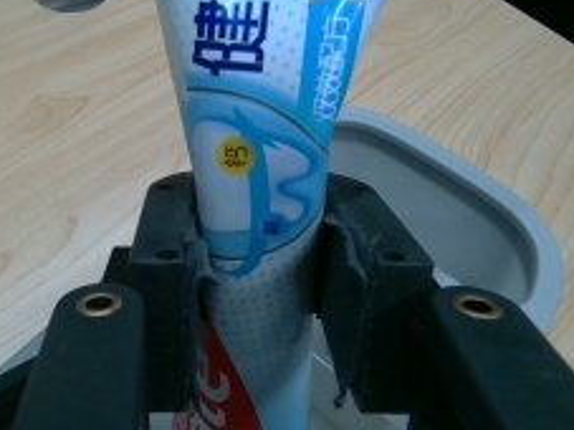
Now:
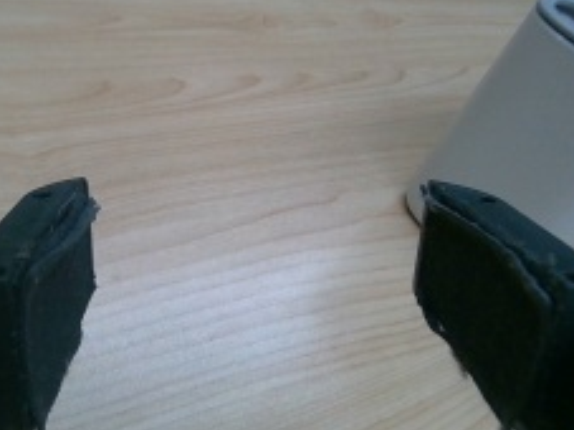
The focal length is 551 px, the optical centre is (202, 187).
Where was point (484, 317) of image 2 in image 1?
on the gripper
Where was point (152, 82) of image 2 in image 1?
out of view
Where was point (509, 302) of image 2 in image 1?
on the gripper
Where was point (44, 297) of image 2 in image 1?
on the gripper
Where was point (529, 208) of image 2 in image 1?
out of view
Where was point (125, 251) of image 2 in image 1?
out of view
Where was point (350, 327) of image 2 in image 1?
out of view
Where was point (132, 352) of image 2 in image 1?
out of view
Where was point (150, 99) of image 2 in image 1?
out of view
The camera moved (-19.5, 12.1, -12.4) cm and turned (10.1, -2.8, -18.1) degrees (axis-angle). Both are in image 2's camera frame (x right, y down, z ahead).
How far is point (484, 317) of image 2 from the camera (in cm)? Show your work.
Match in image 1: it moves with the camera, so can't triangulate
Depth ≈ 7.9 cm
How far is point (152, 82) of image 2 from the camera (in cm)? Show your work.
Match in image 1: out of view, so can't triangulate
Depth ≈ 30.1 cm
